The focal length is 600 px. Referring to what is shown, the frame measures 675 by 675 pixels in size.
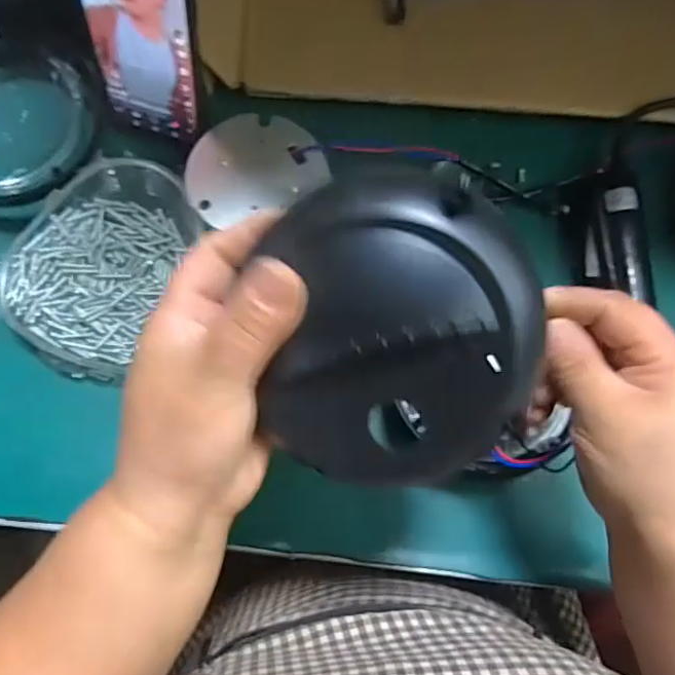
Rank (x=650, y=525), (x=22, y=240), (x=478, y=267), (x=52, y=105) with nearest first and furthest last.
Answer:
(x=478, y=267), (x=650, y=525), (x=22, y=240), (x=52, y=105)

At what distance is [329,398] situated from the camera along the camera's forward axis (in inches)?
9.61

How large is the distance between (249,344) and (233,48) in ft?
1.156

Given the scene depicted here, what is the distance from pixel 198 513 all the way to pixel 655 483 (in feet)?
0.688

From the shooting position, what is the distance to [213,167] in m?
0.444

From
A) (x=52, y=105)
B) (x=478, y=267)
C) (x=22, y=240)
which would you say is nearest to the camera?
(x=478, y=267)

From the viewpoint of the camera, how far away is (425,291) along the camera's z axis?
22.3 centimetres

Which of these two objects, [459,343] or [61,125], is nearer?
[459,343]

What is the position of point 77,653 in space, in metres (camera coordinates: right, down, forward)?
(-0.118, 0.144, 0.250)

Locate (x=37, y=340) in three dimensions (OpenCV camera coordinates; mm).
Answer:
(-208, 5, 410)

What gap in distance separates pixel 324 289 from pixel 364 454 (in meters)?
0.076

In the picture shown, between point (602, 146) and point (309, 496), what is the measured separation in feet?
1.139

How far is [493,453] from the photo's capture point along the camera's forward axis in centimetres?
36.3

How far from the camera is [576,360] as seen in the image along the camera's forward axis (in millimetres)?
293

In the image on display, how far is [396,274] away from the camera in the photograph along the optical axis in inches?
8.84

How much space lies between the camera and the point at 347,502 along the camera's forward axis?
40.7 centimetres

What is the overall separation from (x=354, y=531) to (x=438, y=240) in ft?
0.822

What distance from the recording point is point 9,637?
25.1 centimetres

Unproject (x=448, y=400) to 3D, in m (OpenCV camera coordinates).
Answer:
(0.044, 0.027, 0.238)

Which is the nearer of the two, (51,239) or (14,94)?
(51,239)

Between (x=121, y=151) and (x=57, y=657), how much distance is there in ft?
1.197

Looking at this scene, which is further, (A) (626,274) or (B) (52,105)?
(B) (52,105)

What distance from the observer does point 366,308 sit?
227mm
